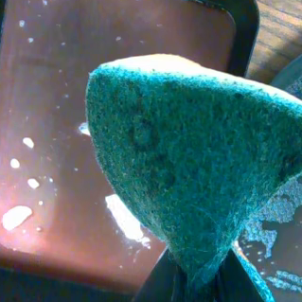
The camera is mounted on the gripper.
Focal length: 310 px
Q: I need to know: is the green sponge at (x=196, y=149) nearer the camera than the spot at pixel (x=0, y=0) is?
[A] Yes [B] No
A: [A] Yes
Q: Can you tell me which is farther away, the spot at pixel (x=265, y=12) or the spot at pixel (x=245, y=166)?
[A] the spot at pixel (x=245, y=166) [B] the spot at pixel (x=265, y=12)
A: [B] the spot at pixel (x=265, y=12)
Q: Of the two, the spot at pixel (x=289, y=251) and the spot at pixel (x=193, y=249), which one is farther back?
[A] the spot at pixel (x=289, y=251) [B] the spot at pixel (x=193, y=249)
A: [A] the spot at pixel (x=289, y=251)
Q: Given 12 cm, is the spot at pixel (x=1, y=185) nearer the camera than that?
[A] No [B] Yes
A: [A] No
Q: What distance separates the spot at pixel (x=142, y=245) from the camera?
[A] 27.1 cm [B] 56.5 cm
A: [A] 27.1 cm
